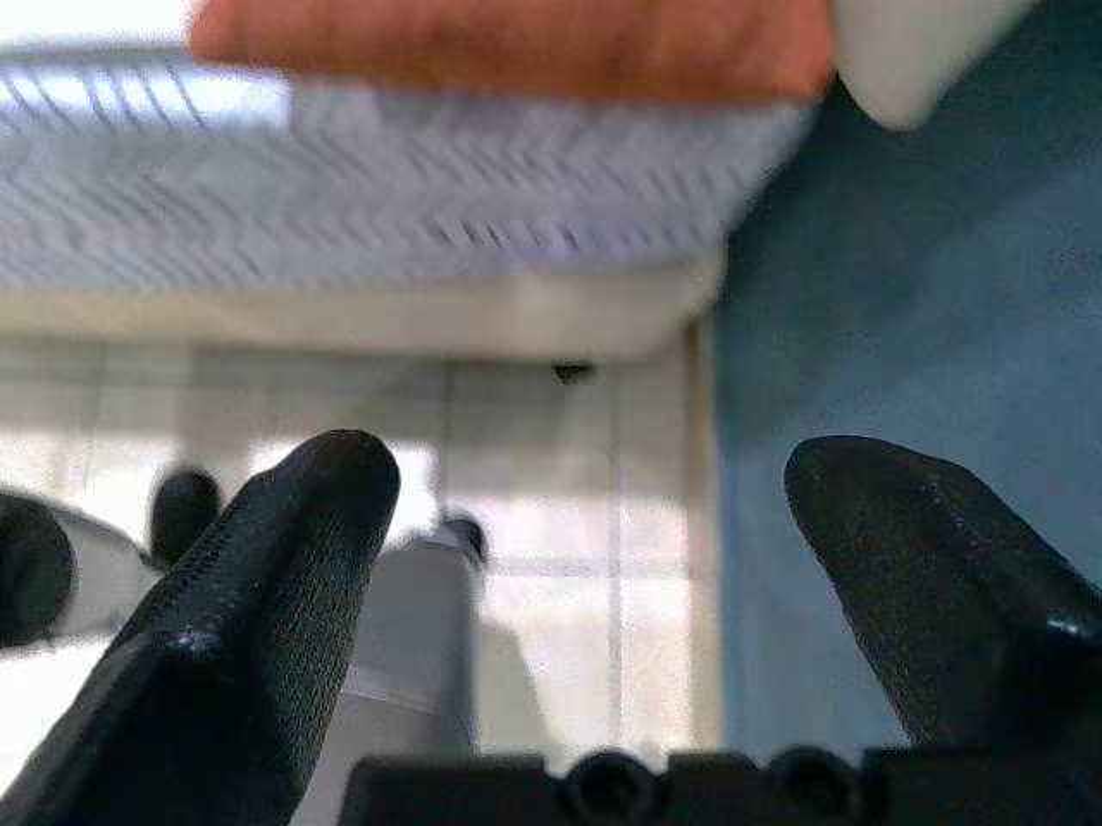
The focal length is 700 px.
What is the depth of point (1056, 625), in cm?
6.0
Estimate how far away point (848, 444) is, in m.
0.10
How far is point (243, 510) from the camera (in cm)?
7.5
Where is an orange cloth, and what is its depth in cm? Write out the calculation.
Location: (594, 50)
Opposite edges: (193, 51), (832, 51)
Size in pixels = 832 - 193 = 639 px
Real size ≈ 23.9 cm
Depth = focal length · real size / size in pixels = 700 · 23.9 / 639 = 26.2 cm
